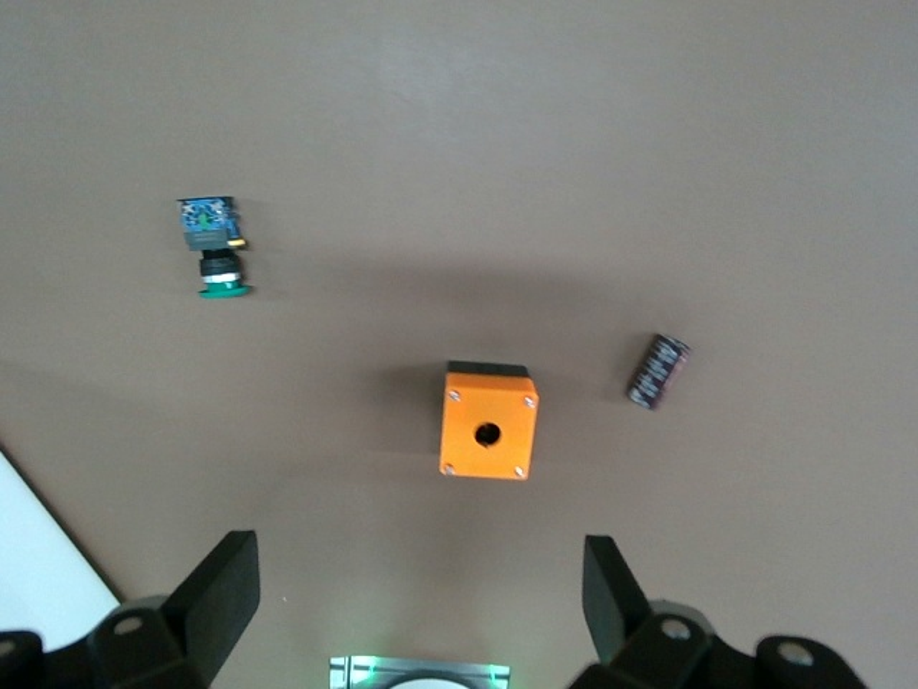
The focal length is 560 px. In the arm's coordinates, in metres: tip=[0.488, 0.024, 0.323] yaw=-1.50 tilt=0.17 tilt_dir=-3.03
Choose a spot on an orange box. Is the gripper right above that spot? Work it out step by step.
Orange box: pixel (489, 398)
Spot straight below the gripper: (442, 308)
Error right in the picture: about 0.037 m
Error up in the picture: about -0.060 m
Picture right, in the arm's axes = (cos(yaw), sin(yaw)) = (cos(-1.50), sin(-1.50)) = (0.071, -0.997)
Picture up, in the arm's axes = (-sin(yaw), cos(yaw)) = (0.997, 0.071)
Move = error right * picture right + error up * picture up = 0.037 * (0.071, -0.997) + (-0.060) * (0.997, 0.071) = (-0.057, -0.041) m
New position = tip + move = (0.488, 0.024) + (-0.057, -0.041) = (0.431, -0.017) m
Length of the move = sqrt((-0.057)^2 + (-0.041)^2) = 0.070 m
Lined up (within 0.02 m)? 0.070 >= 0.02, so no
